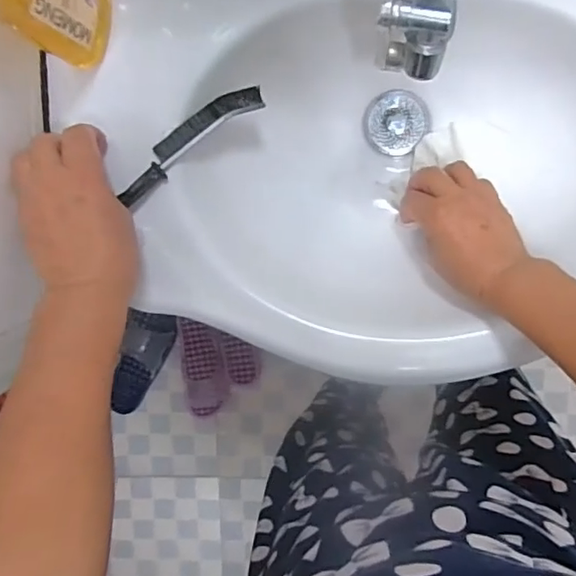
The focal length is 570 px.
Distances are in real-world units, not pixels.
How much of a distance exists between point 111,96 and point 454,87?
30.9cm

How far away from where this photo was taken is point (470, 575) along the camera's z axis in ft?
0.92

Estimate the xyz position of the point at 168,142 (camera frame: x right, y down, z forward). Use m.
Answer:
(-0.096, -0.122, 0.459)

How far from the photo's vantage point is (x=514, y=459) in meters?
0.59

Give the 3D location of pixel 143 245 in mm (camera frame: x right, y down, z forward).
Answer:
(-117, -38, 468)

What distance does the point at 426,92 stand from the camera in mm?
530

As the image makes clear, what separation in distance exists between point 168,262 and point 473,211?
260 millimetres

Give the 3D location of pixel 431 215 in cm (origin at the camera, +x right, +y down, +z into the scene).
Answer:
(12.1, -6.4, 46.8)

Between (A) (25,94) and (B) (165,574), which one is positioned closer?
(A) (25,94)

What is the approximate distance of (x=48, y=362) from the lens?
343mm

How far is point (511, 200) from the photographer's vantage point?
1.736 ft

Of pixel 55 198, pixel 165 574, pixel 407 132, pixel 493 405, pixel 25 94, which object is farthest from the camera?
pixel 165 574

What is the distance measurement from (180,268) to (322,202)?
15.7 cm

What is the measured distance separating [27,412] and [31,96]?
26.1 centimetres

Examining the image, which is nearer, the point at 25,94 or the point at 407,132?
the point at 25,94

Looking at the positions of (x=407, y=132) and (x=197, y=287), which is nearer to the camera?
(x=197, y=287)

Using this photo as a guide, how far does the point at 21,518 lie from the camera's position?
288mm

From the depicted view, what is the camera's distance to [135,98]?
18.38 inches

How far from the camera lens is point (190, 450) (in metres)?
1.30

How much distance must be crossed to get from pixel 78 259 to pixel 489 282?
0.30 meters

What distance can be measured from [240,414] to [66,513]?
0.98 m

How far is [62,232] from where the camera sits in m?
0.39

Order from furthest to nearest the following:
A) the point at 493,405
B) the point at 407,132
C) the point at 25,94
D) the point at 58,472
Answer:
the point at 493,405
the point at 407,132
the point at 25,94
the point at 58,472
